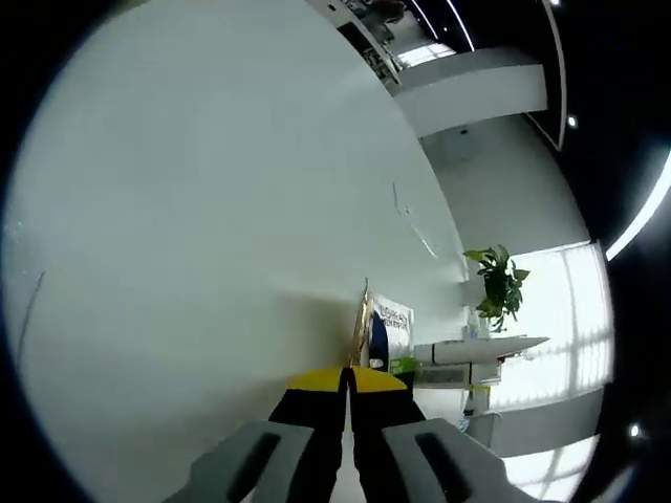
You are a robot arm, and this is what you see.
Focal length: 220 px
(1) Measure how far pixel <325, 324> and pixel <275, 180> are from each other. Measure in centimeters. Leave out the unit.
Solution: 10
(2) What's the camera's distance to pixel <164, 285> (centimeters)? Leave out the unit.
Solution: 7
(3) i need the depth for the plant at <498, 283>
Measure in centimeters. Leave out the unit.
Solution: 87
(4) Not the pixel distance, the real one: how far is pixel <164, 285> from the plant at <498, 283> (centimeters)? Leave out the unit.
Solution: 113
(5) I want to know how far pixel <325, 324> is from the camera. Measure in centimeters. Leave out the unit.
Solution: 15
